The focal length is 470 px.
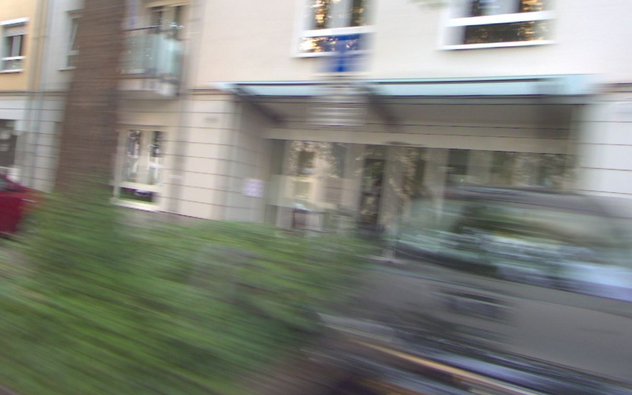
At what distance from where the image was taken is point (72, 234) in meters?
3.33

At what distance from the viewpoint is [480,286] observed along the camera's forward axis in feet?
8.26

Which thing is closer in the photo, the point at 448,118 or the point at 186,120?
the point at 448,118

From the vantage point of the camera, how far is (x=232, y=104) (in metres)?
10.1

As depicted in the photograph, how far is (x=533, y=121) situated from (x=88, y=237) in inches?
313

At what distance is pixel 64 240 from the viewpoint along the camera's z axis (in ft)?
10.8

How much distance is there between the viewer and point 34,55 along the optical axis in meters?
13.2

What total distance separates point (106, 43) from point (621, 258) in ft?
13.7

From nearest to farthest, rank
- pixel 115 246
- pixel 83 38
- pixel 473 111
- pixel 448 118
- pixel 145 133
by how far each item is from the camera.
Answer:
pixel 115 246, pixel 83 38, pixel 473 111, pixel 448 118, pixel 145 133

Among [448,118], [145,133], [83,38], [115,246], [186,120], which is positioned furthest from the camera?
[145,133]

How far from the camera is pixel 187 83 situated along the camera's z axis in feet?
34.6

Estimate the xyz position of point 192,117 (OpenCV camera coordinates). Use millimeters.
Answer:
(-2825, -1773, 10584)

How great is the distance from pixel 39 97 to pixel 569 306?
14461 mm

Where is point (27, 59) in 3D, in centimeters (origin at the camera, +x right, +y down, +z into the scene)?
(-877, -405, 1351)

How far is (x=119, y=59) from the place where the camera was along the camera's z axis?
345 cm

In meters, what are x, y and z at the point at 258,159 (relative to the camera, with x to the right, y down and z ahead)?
(-1.37, -0.87, 11.14)

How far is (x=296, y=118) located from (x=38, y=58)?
8.46 m

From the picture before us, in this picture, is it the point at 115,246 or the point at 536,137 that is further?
the point at 536,137

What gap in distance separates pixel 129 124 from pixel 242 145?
6.90 metres

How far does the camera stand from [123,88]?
3540 millimetres

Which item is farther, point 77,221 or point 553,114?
point 553,114

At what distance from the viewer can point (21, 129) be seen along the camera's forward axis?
1349 centimetres

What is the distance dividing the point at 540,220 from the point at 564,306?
105cm
